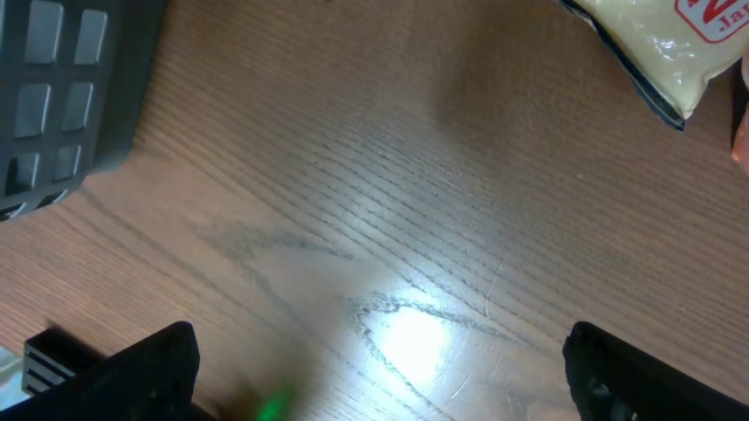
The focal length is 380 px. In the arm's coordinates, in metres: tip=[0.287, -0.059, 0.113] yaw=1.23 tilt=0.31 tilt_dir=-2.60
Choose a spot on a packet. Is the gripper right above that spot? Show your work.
Packet: at (677, 40)
Going straight down, the gripper lands at: (429, 214)
Error right in the image ≈ 0.088 m
Error up in the image ≈ 0.082 m
Image right, in the arm's axes = (cos(yaw), sin(yaw)) = (cos(1.23), sin(1.23)) = (0.334, 0.942)
Image up, in the arm's axes = (-sin(yaw), cos(yaw)) = (-0.942, 0.334)
Move = error right · image right + error up · image up = 0.088 · (0.334, 0.942) + 0.082 · (-0.942, 0.334) = (-0.048, 0.110) m
New position = tip + move = (0.287, -0.059) + (-0.048, 0.110) = (0.239, 0.051) m
Length of the move = √((-0.048)² + 0.110²) = 0.120 m
Lined up (within 0.02 m)? 0.120 ≥ 0.02, so no
